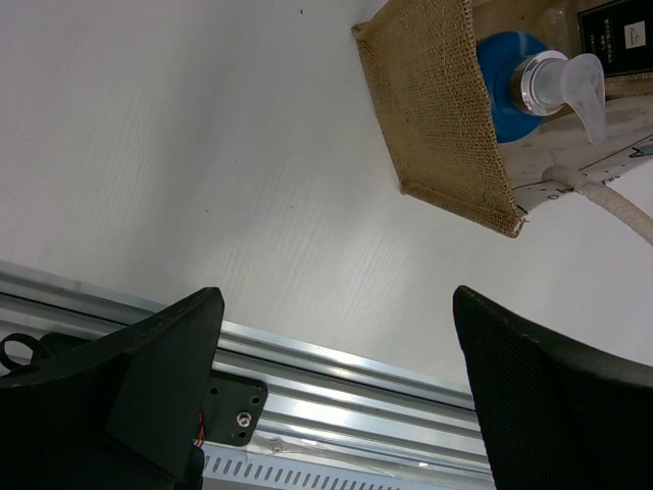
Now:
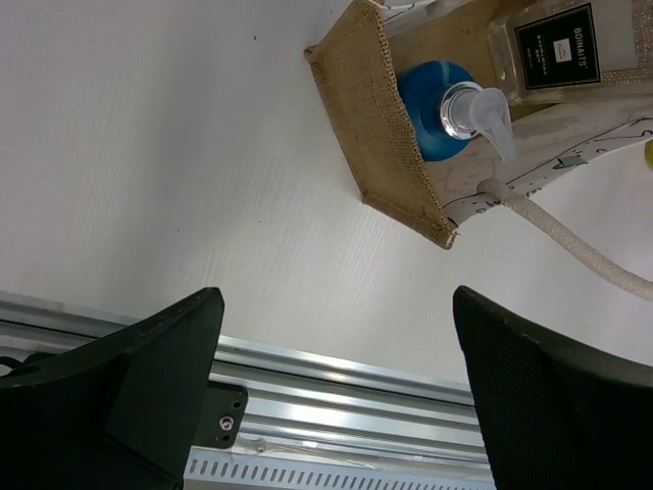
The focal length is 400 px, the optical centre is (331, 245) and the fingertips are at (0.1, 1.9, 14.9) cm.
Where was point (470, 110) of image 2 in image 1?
[561, 79]
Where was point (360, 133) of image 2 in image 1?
[413, 113]
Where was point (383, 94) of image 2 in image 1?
[456, 62]
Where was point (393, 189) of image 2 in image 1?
[445, 175]
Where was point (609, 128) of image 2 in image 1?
out of view
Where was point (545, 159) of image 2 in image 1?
[615, 149]
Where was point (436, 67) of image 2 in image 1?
[512, 38]
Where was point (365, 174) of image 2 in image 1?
[409, 161]
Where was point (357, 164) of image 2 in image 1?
[400, 151]
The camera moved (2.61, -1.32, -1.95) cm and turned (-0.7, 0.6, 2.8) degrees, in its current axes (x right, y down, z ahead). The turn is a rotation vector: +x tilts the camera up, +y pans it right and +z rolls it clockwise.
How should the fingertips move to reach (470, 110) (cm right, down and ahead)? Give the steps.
In image 1: (561, 79)
Lens distortion: small
With the camera's turn undone = (561, 79) rotated by (0.7, -0.6, -2.8) degrees = (548, 63)
Shift in x = 548 - 470 = 78 px
Pixels from centre = 548 - 331 = 217 px
Depth = (focal length * move right - pixels from centre * move ahead) / shift = (400 * 2.61 - 217 * (-1.95)) / 78 = (1044 - (-423.15)) / 78 = 1467.15 / 78 = 18.8 cm
Right of the camera = (x - centre x) * depth / focal length = (470 - 331) * 18.8 / 400 = 6.5 cm
Down from the camera = (y - centre y) * depth / focal length = (110 - 245) * 18.8 / 400 = -6.3 cm
From the fingertips = (right, down, depth) - fingertips = (6.5, -6.3, 18.8) - (0.1, 1.9, 14.9) = (6.4, -8.2, 3.9) cm
If I closed now, would that point be between the fingertips? no
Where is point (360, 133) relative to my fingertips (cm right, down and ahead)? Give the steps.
In image 1: (413, 113)
Lens distortion: small
With the camera's turn undone = (413, 113) rotated by (0.7, -0.6, -2.8) degrees = (402, 104)
Shift in x = 402 - 360 = 42 px
Pixels from centre = 402 - 331 = 71 px
Depth = (focal length * move right - pixels from centre * move ahead) / shift = (400 * 2.61 - 71 * (-1.95)) / 42 = (1044 - (-138.45)) / 42 = 1182.45 / 42 = 28.2 cm
Right of the camera = (x - centre x) * depth / focal length = (360 - 331) * 28.2 / 400 = 2.0 cm
Down from the camera = (y - centre y) * depth / focal length = (133 - 245) * 28.2 / 400 = -7.9 cm
From the fingertips = (right, down, depth) - fingertips = (2.0, -7.9, 28.2) - (0.1, 1.9, 14.9) = (1.9, -9.8, 13.3) cm
If I closed now, would that point be between the fingertips? no
